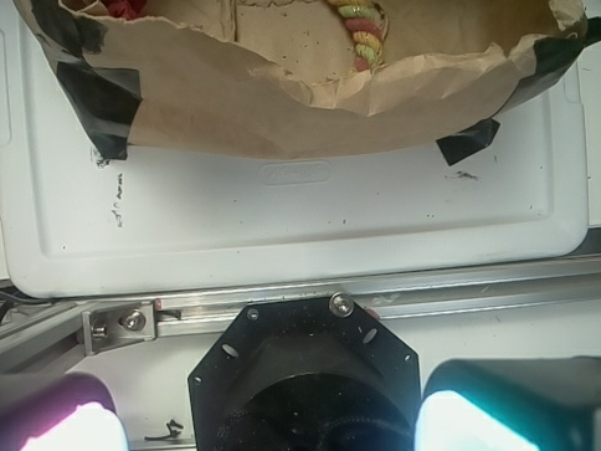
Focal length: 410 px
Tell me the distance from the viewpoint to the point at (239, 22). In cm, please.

26 centimeters, roughly.

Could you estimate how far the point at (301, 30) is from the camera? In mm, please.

266 millimeters.

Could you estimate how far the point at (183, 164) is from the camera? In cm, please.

Estimated at 26 centimeters.

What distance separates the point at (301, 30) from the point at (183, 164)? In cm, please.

Estimated: 11 centimeters.

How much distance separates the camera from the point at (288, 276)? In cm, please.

About 26 centimeters from the camera.

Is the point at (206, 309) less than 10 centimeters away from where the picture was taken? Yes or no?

no

